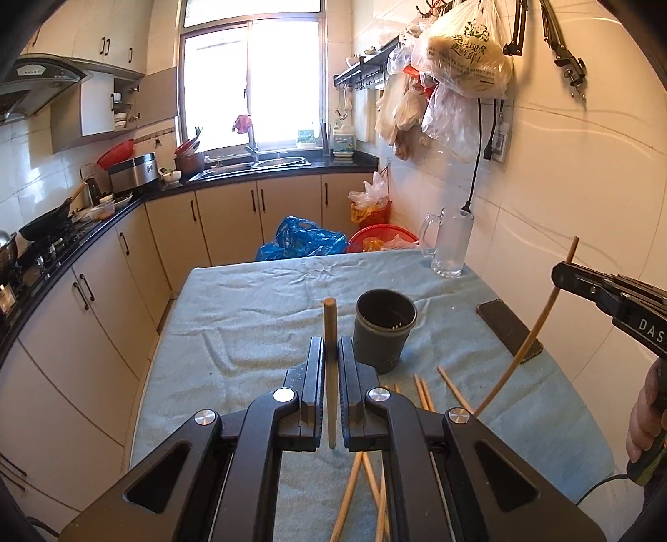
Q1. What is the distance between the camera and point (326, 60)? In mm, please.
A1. 1390 mm.

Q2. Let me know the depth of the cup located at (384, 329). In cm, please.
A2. 30 cm.

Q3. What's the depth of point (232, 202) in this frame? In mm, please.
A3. 1345 mm.

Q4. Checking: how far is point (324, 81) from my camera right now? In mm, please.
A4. 1503 mm.

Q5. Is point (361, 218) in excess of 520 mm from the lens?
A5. Yes.

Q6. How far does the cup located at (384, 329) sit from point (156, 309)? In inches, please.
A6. 60 in.

